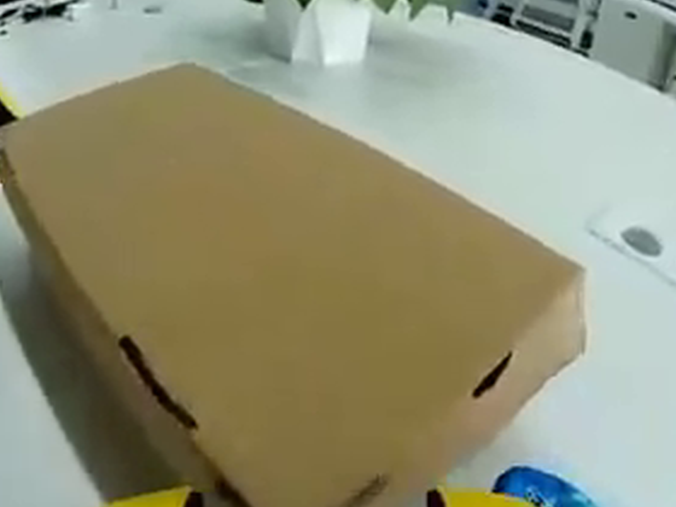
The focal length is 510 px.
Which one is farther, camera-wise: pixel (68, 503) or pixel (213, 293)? pixel (68, 503)
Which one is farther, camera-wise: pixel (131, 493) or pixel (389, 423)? pixel (131, 493)
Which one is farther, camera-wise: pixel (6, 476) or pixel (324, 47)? pixel (324, 47)
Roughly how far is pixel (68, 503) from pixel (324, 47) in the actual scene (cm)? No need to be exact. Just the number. 57
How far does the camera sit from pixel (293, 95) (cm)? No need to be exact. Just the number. 54
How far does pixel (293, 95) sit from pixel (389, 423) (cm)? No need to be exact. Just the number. 47
